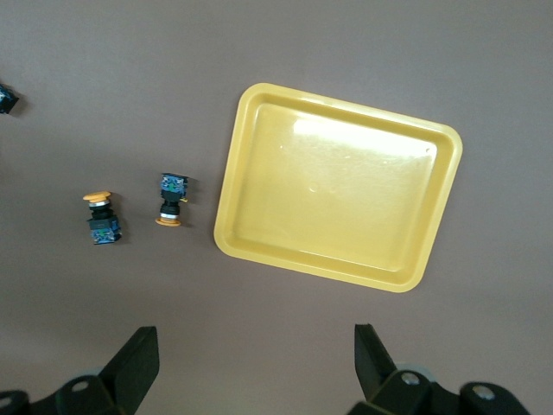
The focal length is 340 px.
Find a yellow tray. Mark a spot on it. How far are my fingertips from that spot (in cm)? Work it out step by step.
Where the fingertips would meet: pixel (256, 330), depth: about 16.4 cm
Yellow tray: pixel (337, 186), depth: about 52.5 cm
Forward = object depth - fingertip depth = 52.5 - 16.4 = 36.1 cm
Right of the fingertips: about 10.3 cm
Down from the fingertips: about -9.5 cm
Straight-line distance = sqrt(forward^2 + right^2 + down^2) = sqrt(36.1^2 + 10.3^2 + (-9.5)^2) = 38.7 cm
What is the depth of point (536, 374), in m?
0.571
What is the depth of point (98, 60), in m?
0.502
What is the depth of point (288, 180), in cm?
52.6
